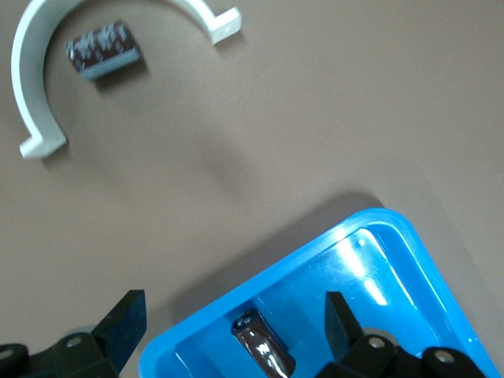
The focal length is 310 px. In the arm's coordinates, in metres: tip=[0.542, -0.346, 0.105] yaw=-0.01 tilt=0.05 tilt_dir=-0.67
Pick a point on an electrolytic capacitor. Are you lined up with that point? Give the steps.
Electrolytic capacitor: at (250, 330)
Spot straight below the gripper: (238, 246)
Offset right in the picture: about 0.009 m
Offset up in the picture: about -0.065 m
Picture right, in the arm's axes = (cos(yaw), sin(yaw)) = (cos(-0.01), sin(-0.01)) = (1.000, -0.010)
Picture up, in the arm's axes = (-sin(yaw), cos(yaw)) = (0.010, 1.000)
Move = offset right * picture right + offset up * picture up = 0.009 * (1.000, -0.010) + (-0.065) * (0.010, 1.000) = (0.008, -0.065) m
Goal = tip + move = (0.542, -0.346) + (0.008, -0.065) = (0.550, -0.411) m
Length of the move = sqrt(0.008^2 + (-0.065)^2) = 0.065 m
Lined up (within 0.02 m)? 0.065 >= 0.02, so no
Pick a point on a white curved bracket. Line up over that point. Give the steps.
White curved bracket: at (42, 16)
Spot straight below the gripper: (238, 246)
Offset right in the picture: about -0.142 m
Offset up in the picture: about 0.190 m
Picture right, in the arm's axes = (cos(yaw), sin(yaw)) = (cos(-0.01), sin(-0.01)) = (1.000, -0.010)
Picture up, in the arm's axes = (-sin(yaw), cos(yaw)) = (0.010, 1.000)
Move = offset right * picture right + offset up * picture up = -0.142 * (1.000, -0.010) + 0.190 * (0.010, 1.000) = (-0.140, 0.191) m
Goal = tip + move = (0.542, -0.346) + (-0.140, 0.191) = (0.402, -0.155) m
Length of the move = sqrt((-0.140)^2 + 0.191^2) = 0.237 m
Lined up to begin with (within 0.02 m)? 0.237 >= 0.02, so no
